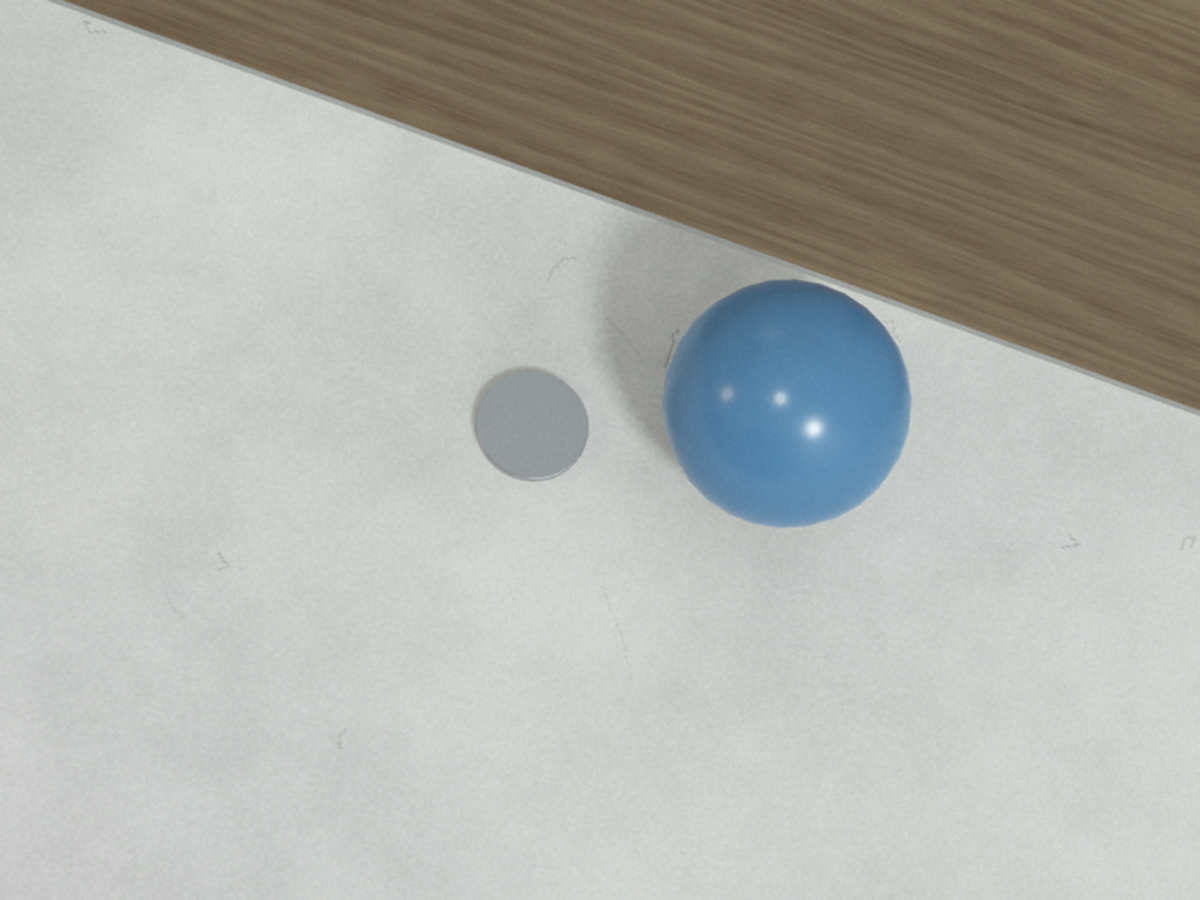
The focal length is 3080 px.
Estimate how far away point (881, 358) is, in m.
0.518
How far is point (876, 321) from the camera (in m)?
0.524
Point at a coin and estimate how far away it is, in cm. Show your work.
Location: (532, 426)
Edges: (492, 386), (571, 465)
Size in pixels = √((571 − 492)² + (465 − 386)²) = 112 px
Real size ≈ 2.0 cm
Distance from the camera = focal length × real size ÷ size in pixels = 3080 × 2.0 ÷ 112 = 55.0 cm
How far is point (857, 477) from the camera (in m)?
0.518
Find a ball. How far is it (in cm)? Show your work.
Location: (787, 403)
Edges: (718, 506), (855, 300)
Size in pixels = √((855 − 718)² + (506 − 300)²) = 247 px
Real size ≈ 4.2 cm
Distance from the camera = focal length × real size ÷ size in pixels = 3080 × 4.2 ÷ 247 = 52.4 cm
